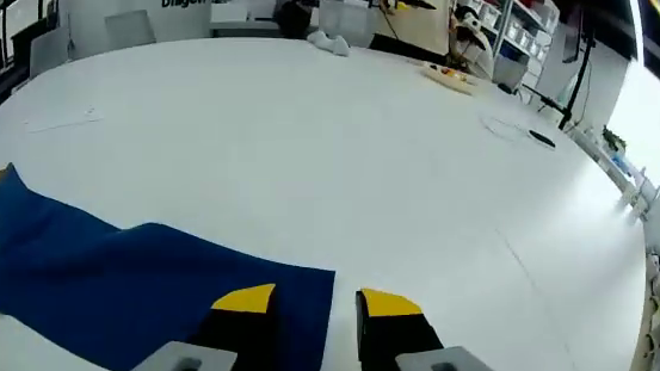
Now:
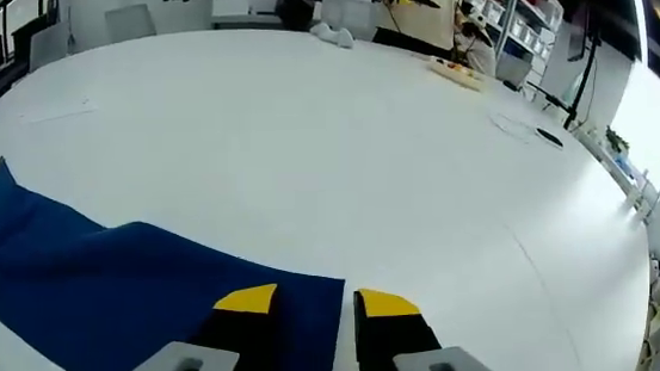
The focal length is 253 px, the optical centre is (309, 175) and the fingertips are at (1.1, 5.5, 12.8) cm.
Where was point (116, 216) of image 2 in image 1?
[128, 218]
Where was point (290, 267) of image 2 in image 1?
[291, 261]
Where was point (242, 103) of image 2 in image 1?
[243, 112]
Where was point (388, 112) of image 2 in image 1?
[380, 119]
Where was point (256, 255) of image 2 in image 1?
[260, 251]
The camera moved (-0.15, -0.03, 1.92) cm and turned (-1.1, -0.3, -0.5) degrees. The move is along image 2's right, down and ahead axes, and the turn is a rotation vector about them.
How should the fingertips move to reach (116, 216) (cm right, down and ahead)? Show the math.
In image 1: (128, 218)
Lens distortion: too large to triangulate
Depth by eye ≈ 13.5 cm
Right of the camera ≈ -13.4 cm
Down from the camera ≈ 2.8 cm
Offset = (right, down, depth) - fingertips = (-13.4, 2.8, 13.5) - (1.1, 5.5, 12.8) = (-14.5, -2.7, 0.7) cm
Between the fingers? no
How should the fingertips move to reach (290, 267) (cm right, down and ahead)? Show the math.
In image 1: (291, 261)
Lens distortion: small
Without the rotation = (291, 261) rotated by (1.1, 0.3, 0.5) degrees = (292, 255)
Disparity in y = 255 - 267 = -12 px
Pixels from centre = 255 - 175 = 80 px
Depth = (focal length × move down - pixels from centre × move ahead) / disparity = (253 × (-0.03) - 80 × 1.92) / (-12) = (-7.59 - 153.6) / (-12) = -161.19 / (-12) = 13.4 cm
Right of the camera ≈ -1.1 cm
Down from the camera ≈ 5.2 cm
Offset = (right, down, depth) - fingertips = (-1.1, 5.2, 13.4) - (1.1, 5.5, 12.8) = (-2.2, -0.3, 0.6) cm
Between the fingers? maybe
